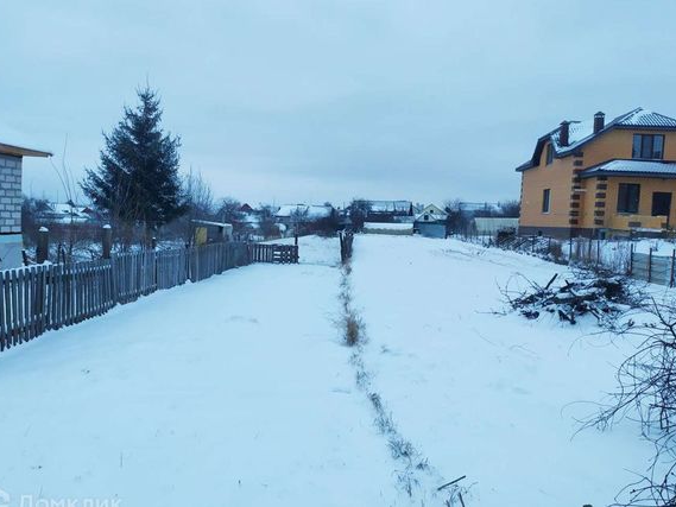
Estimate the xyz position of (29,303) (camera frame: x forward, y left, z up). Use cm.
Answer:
(744, 451, -73)

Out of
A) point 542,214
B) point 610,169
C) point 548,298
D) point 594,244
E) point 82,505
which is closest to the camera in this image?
point 82,505

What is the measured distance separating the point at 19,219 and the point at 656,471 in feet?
46.8

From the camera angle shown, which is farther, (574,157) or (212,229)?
(574,157)

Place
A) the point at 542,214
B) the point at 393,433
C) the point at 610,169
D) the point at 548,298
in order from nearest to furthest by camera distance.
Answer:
1. the point at 393,433
2. the point at 548,298
3. the point at 610,169
4. the point at 542,214

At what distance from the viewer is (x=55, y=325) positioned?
8.15m

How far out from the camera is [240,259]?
21.5m

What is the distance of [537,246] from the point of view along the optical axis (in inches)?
1115

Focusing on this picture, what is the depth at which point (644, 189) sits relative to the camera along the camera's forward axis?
27.9 meters

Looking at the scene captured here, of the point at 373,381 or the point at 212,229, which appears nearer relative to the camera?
the point at 373,381

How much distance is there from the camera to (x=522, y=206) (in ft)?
129

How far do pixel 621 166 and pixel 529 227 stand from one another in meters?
9.79

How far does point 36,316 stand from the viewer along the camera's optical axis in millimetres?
7627

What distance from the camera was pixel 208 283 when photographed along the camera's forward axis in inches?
615

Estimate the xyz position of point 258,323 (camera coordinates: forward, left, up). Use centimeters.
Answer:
(926, 144, -126)

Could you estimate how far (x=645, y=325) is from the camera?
436 centimetres

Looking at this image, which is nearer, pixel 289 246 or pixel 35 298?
pixel 35 298

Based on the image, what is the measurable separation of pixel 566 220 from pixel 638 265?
1414cm

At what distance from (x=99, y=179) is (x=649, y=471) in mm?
25313

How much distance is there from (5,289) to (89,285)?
7.48 ft

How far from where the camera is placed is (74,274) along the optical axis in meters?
8.64

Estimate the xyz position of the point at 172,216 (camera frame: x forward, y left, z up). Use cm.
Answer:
(2572, 829, 185)

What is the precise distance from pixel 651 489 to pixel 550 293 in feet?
20.4
